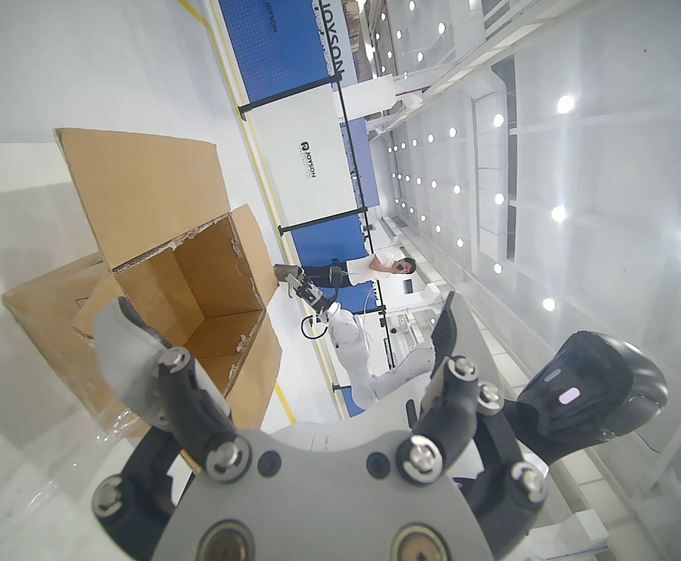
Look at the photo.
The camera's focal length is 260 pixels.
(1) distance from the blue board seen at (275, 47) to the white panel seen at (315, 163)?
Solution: 1.15 meters.
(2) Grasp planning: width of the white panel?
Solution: 0.92 meters.
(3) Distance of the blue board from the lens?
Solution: 2.40 meters.
